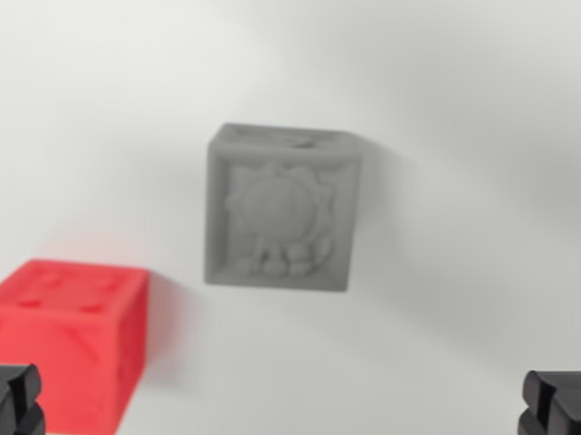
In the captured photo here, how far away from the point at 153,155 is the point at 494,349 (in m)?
0.182

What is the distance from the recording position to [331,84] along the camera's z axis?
0.254 meters

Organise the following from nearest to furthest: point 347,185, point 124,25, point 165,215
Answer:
point 347,185 < point 124,25 < point 165,215

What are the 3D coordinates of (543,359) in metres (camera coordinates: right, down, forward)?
(0.121, 0.068, 0.289)

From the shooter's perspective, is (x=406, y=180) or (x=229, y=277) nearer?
(x=229, y=277)

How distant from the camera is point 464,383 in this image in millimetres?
292

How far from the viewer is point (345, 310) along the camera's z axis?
282mm

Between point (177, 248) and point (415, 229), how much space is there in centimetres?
10.8

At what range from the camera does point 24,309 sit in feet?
0.753

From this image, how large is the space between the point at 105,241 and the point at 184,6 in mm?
108

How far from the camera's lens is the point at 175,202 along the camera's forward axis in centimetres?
26.8

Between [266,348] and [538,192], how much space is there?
0.469 feet

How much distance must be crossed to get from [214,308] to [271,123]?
0.296 ft

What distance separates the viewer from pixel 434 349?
0.288 metres

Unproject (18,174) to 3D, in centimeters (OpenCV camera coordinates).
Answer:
(-11.8, -1.9, 26.5)

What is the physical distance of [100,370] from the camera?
0.772 feet

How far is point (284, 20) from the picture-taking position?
248mm

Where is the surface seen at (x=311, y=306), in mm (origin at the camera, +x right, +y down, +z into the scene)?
(10, 42, 282)

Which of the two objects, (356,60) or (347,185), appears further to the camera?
(356,60)

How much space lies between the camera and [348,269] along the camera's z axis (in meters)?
0.223

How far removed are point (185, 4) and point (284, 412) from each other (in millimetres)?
194

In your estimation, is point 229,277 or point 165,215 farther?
point 165,215

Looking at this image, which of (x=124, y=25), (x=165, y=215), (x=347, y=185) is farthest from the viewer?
(x=165, y=215)
